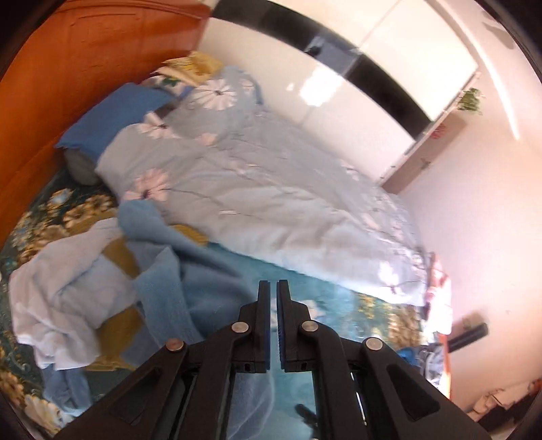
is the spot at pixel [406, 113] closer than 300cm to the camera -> Yes.
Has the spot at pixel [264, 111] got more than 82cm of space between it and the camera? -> Yes.
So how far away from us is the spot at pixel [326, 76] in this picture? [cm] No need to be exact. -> I'd estimate 117cm.
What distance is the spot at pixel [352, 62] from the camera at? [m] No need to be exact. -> Somewhere near 1.09m.
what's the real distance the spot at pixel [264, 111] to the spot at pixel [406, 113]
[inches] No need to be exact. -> Roughly 49in.
